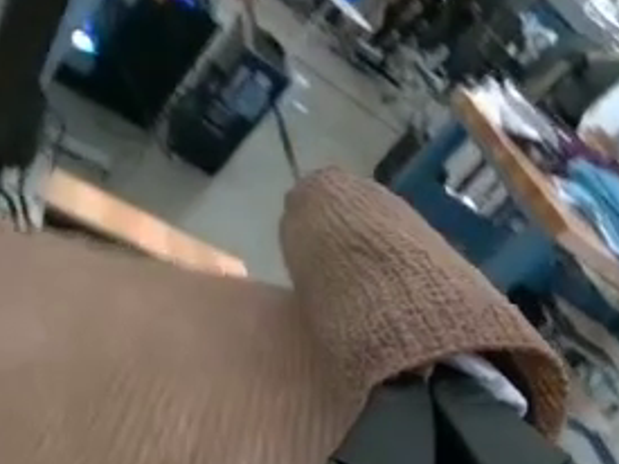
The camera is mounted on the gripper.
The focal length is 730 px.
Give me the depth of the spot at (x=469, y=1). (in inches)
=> ~215.9 in
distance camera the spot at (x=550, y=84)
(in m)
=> ~4.047 m
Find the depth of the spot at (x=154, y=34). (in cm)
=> ~267.9 cm
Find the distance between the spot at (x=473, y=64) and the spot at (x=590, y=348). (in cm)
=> ~342.9 cm
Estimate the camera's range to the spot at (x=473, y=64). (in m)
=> ~5.517 m
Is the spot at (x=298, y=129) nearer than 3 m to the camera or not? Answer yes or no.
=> no
